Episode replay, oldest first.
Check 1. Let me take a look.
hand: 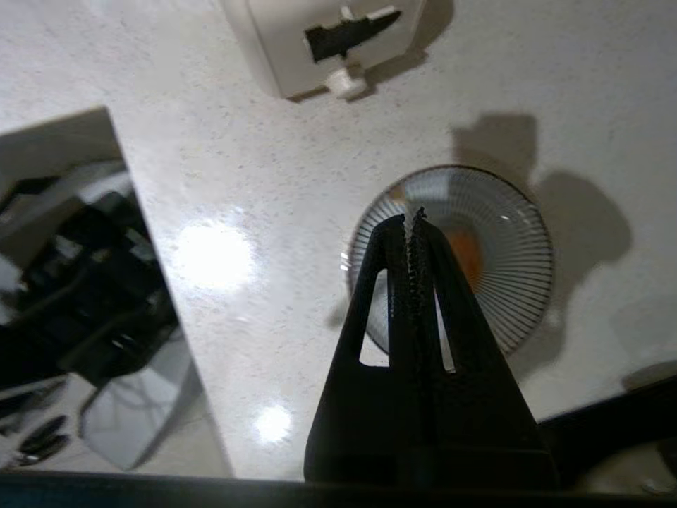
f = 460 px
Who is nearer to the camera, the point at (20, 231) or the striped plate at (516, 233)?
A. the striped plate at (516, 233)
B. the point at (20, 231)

A

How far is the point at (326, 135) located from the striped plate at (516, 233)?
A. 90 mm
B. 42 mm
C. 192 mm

C

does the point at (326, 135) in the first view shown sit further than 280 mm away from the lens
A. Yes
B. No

A

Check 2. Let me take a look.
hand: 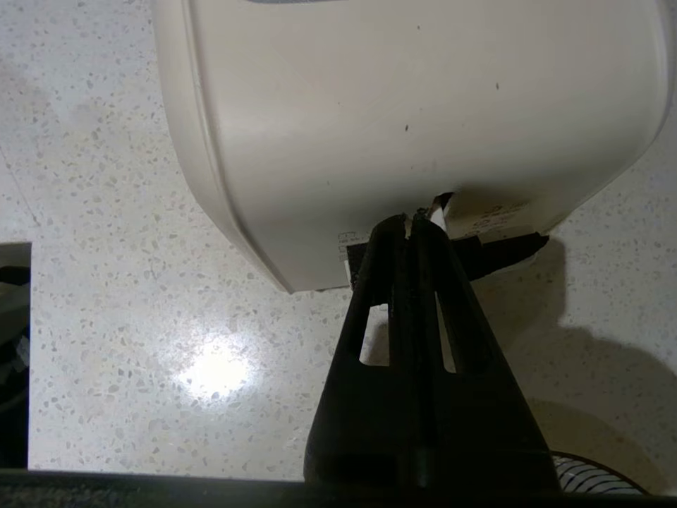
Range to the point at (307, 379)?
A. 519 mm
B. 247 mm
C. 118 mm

B

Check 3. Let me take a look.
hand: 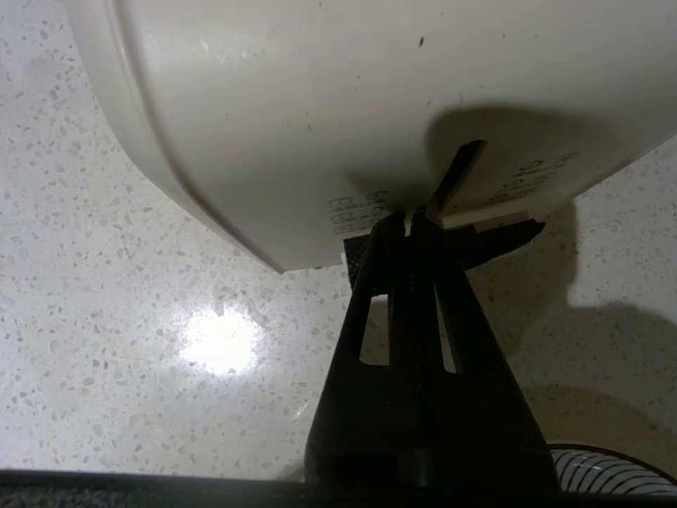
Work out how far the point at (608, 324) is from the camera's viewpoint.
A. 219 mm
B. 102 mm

A

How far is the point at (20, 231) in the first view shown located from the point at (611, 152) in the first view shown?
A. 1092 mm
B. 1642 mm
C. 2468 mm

A

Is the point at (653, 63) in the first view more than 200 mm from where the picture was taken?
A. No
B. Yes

B

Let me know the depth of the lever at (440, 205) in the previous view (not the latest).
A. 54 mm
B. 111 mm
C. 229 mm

B

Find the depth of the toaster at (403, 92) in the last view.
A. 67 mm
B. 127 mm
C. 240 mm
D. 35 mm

A

